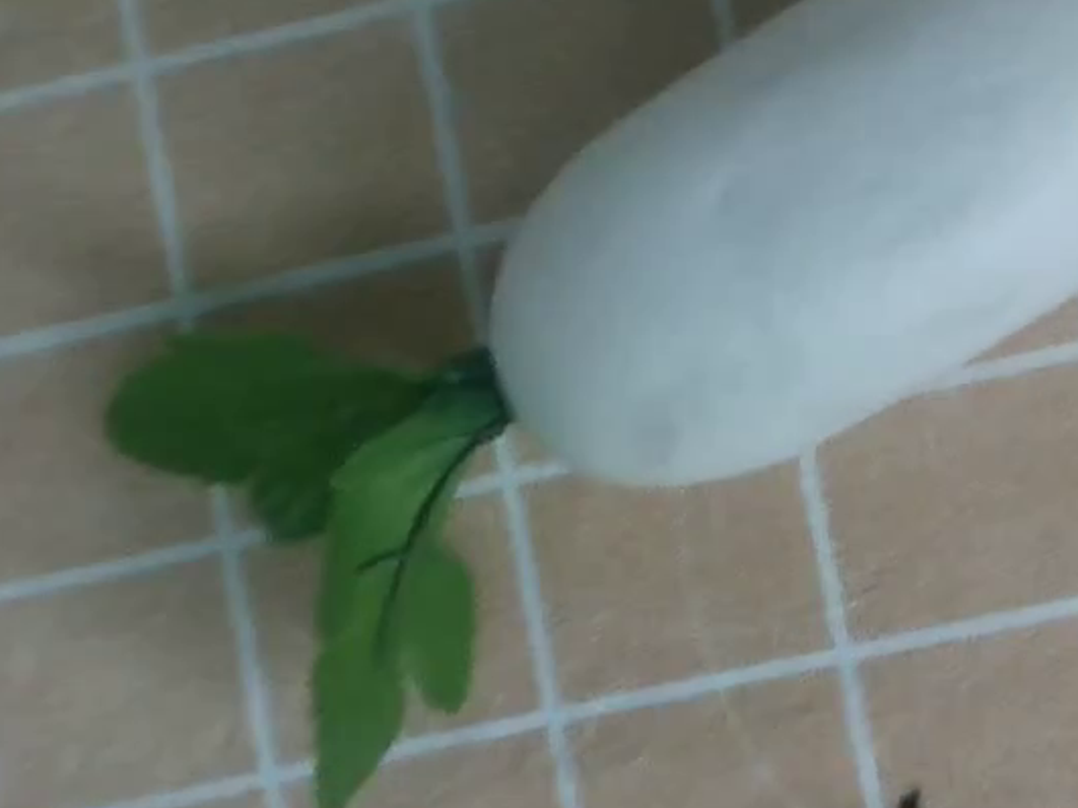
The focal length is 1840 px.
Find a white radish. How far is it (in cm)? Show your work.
Location: (967, 128)
Edge pixels: (792, 9), (1001, 338)
Size in pixels = √((1001 − 792)² + (338 − 9)²) = 390 px
Real size ≈ 5.5 cm
Depth = focal length × real size / size in pixels = 1840 × 5.5 / 390 = 25.9 cm
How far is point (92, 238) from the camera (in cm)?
31.1
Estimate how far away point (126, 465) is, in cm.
31.0
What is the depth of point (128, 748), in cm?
30.9
